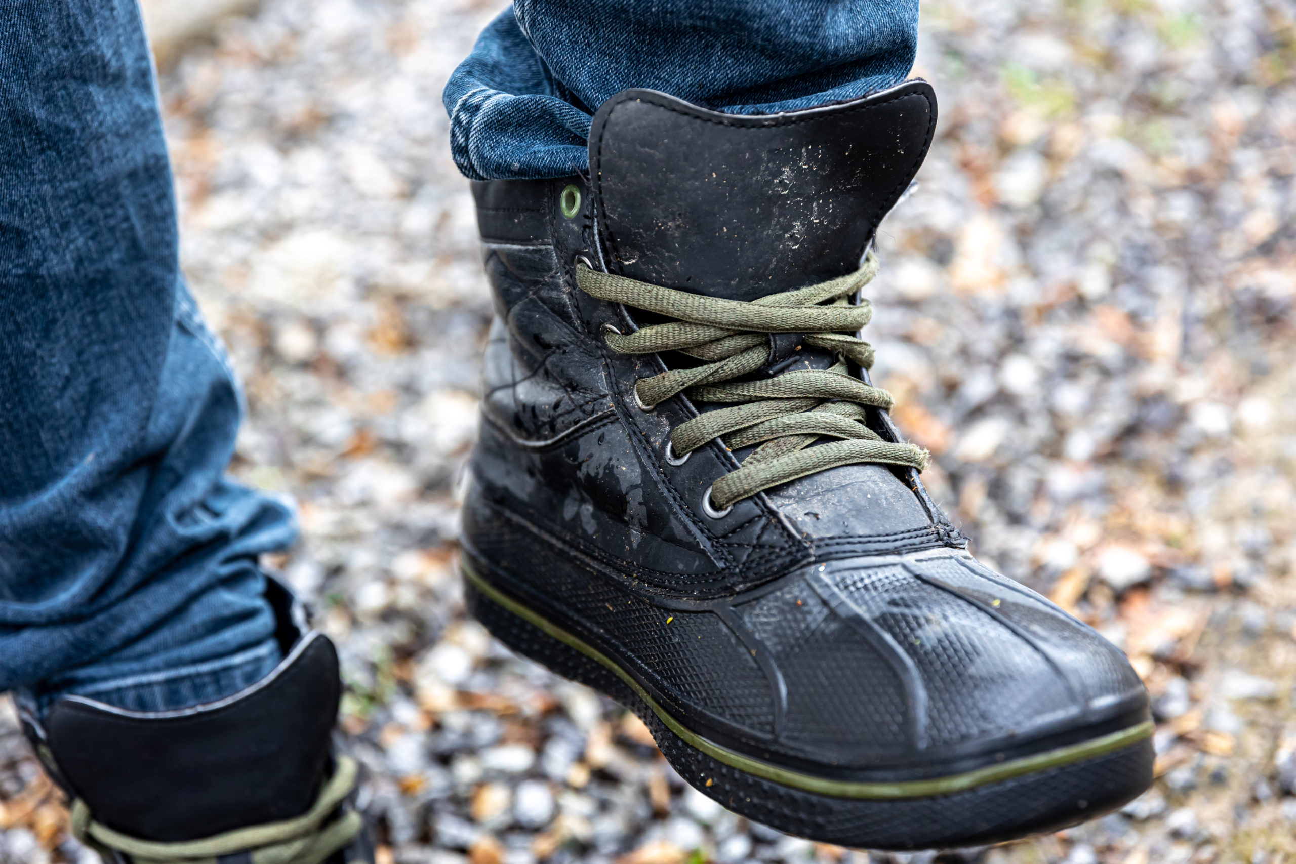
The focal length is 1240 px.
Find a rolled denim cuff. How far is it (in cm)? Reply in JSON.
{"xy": [175, 683], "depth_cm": 44.6}
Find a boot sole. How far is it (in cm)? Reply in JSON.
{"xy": [839, 799], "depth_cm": 36.2}
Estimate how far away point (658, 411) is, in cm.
41.3
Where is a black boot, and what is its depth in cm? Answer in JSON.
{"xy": [764, 496], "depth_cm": 39.6}
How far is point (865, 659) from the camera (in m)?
0.365
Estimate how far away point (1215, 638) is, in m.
0.619
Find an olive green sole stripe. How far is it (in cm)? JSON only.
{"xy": [823, 783], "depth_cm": 36.5}
